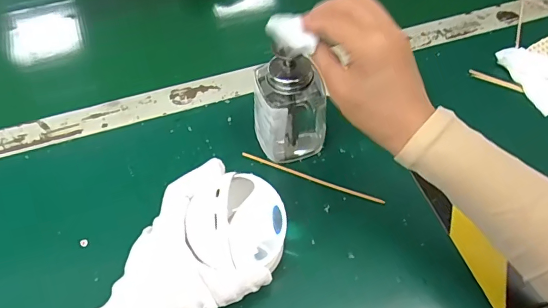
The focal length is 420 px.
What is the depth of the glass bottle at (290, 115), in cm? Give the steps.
Edges: (290, 58), (290, 162)
Actual size ~ 9.5 cm
Size in the image = 162 - 58 = 104 px
Depth = focal length * actual size / size in the image = 420 * 9.5 / 104 = 38.4 cm
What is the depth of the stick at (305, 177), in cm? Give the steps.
Edges: (242, 154), (385, 204)
Actual size ~ 14.4 cm
Size in the image = sqrt((385 - 242)**2 + (204 - 154)**2) = 151 px
Depth = focal length * actual size / size in the image = 420 * 14.4 / 151 = 40.1 cm
